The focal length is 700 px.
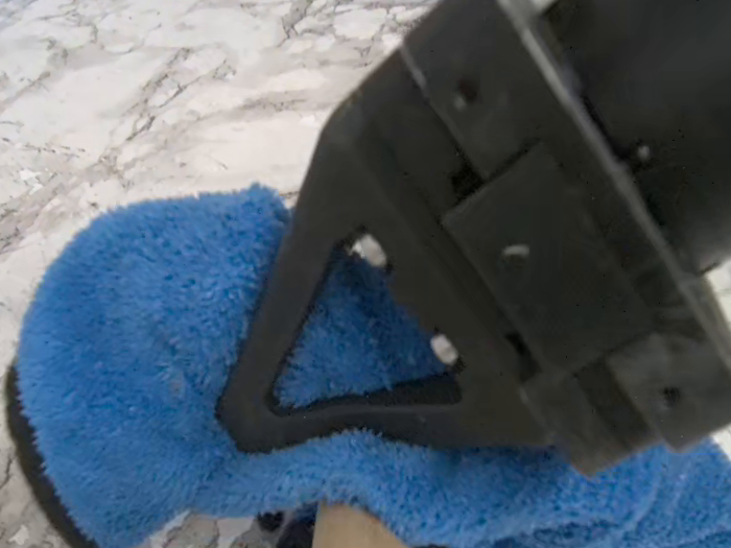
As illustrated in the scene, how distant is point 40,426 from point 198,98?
0.352 meters

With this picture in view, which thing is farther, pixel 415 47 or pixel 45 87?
pixel 45 87

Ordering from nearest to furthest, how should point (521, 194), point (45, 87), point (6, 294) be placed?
point (521, 194) < point (6, 294) < point (45, 87)

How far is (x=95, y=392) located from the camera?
15.1 centimetres

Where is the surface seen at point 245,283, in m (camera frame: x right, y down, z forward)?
(-0.025, 0.003, 0.149)

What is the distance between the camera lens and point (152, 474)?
0.505 feet

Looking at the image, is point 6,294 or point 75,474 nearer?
point 75,474

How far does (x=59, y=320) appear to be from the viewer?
0.155 m

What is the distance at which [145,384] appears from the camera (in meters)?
0.153

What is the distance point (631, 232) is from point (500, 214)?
0.015 meters

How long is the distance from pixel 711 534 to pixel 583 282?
11.0cm

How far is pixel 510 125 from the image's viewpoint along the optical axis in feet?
0.286

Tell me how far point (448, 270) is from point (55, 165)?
35.2 cm

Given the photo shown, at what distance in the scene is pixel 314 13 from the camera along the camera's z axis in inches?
22.99

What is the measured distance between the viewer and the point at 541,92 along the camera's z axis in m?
0.085

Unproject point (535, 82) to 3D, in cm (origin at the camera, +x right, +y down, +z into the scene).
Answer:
(1.9, -1.9, 8.5)

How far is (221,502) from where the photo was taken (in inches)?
6.34
